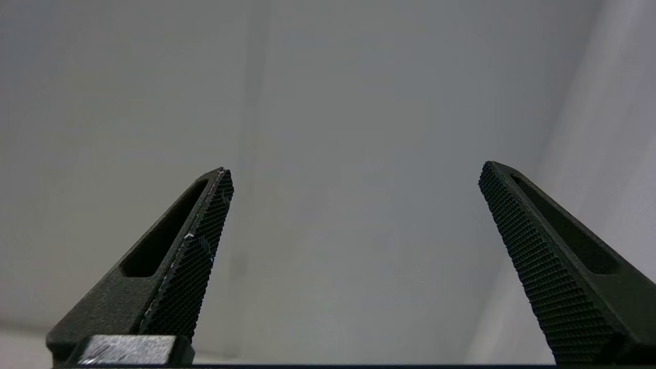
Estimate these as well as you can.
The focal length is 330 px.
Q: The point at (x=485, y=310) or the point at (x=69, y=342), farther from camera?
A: I'd go with the point at (x=485, y=310).
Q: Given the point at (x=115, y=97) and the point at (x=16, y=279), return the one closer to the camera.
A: It looks like the point at (x=115, y=97) is nearer.
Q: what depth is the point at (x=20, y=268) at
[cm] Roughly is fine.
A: Approximately 50 cm.
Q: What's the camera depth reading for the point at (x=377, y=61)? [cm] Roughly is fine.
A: Somewhere near 39 cm.
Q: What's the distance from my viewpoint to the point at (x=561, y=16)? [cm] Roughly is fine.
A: The camera is 37 cm from the point at (x=561, y=16).
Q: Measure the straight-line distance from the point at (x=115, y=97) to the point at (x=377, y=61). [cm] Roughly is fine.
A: The distance is about 33 cm.
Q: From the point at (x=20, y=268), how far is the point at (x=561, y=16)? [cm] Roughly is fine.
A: ~81 cm
